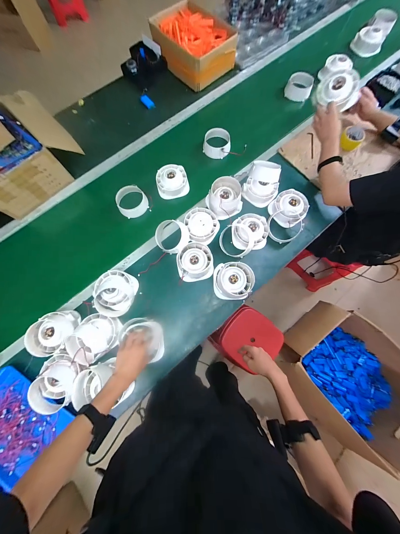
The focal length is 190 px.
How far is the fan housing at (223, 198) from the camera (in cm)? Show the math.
Endpoints: (223, 176), (223, 219)
Real size ≈ 17.7 cm
Size in pixels = 219 − 176 = 43 px
Distance from the camera = focal length × real size / size in pixels = 190 × 17.7 / 43 = 78.2 cm
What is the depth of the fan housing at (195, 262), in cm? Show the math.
Endpoints: (194, 242), (194, 282)
Real size ≈ 14.9 cm
Size in pixels = 282 − 242 = 40 px
Distance from the camera = focal length × real size / size in pixels = 190 × 14.9 / 40 = 70.8 cm
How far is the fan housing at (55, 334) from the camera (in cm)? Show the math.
Endpoints: (73, 310), (34, 356)
Real size ≈ 20.6 cm
Size in pixels = √((73 − 34)² + (356 − 310)²) = 60 px
Distance from the camera = focal length × real size / size in pixels = 190 × 20.6 / 60 = 65.2 cm
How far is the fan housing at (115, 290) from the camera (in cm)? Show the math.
Endpoints: (115, 269), (115, 317)
Real size ≈ 17.4 cm
Size in pixels = 317 − 269 = 48 px
Distance from the camera = focal length × real size / size in pixels = 190 × 17.4 / 48 = 68.9 cm
